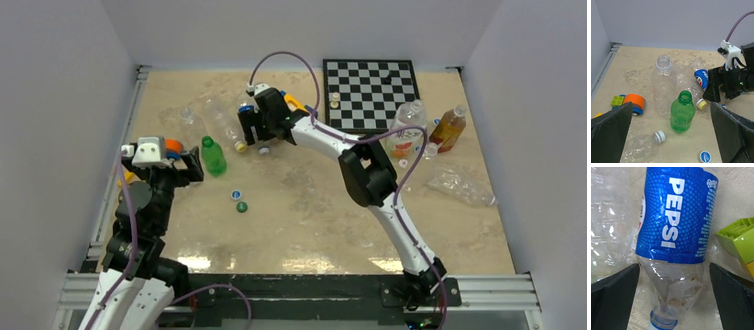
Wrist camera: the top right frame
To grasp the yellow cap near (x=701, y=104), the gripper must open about 3.2cm.
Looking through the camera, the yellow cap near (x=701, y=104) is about 41.7cm away.
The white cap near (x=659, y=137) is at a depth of 35.0cm.
